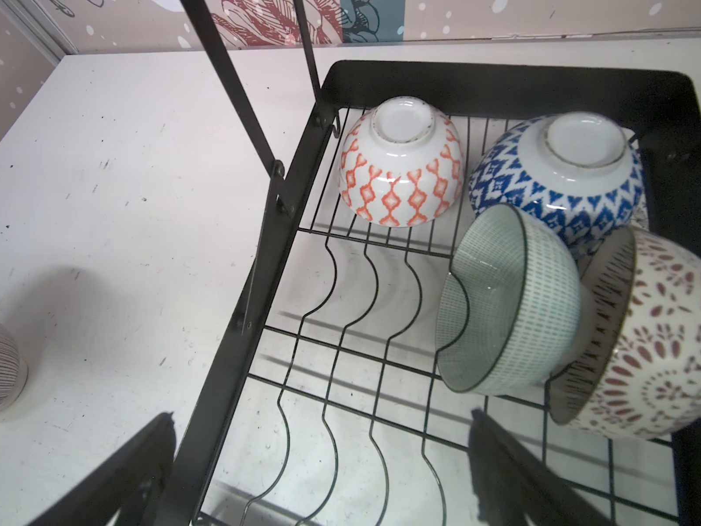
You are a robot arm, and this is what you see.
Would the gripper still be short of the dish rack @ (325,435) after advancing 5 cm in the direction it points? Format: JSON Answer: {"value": true}
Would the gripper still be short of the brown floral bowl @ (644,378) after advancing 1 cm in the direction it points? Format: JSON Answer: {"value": true}
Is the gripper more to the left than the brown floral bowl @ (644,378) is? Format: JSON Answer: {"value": true}
